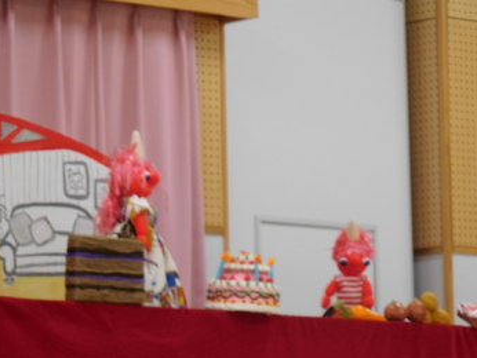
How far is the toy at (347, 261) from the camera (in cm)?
940.0
